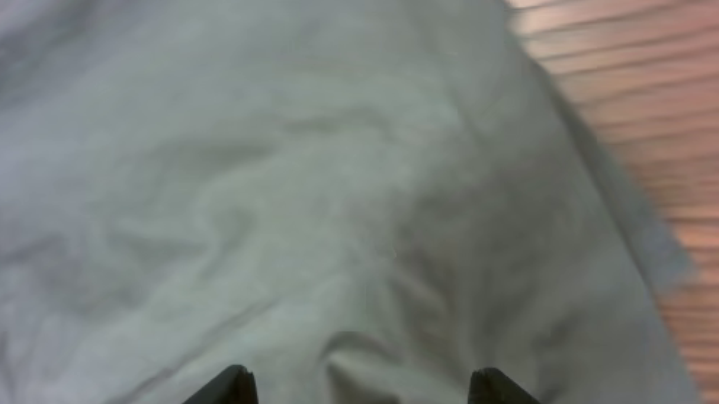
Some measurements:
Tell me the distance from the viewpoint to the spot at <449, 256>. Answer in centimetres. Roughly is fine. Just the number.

21

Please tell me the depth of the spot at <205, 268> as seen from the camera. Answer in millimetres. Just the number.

247

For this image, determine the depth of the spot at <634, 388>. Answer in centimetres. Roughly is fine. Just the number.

20

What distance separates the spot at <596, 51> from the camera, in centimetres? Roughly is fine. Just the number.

19

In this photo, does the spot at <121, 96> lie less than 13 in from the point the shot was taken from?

yep

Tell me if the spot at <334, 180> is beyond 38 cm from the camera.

nope

